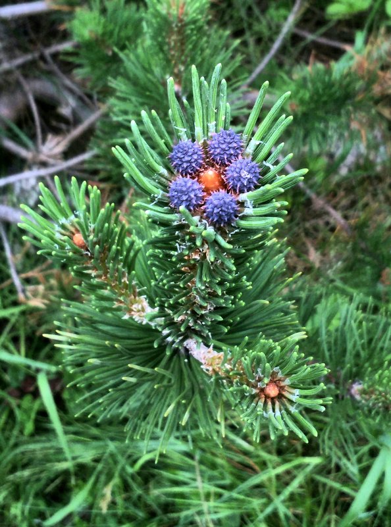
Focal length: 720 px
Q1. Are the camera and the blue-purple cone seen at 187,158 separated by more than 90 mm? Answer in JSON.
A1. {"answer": true}

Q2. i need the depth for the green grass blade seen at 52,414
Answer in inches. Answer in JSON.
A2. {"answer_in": 11.5}

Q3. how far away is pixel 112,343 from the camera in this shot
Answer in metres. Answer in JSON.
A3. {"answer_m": 0.216}

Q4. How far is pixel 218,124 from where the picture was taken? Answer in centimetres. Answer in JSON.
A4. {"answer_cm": 17.8}

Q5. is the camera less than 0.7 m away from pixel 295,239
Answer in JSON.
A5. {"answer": true}

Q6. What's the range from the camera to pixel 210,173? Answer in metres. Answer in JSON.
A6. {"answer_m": 0.175}

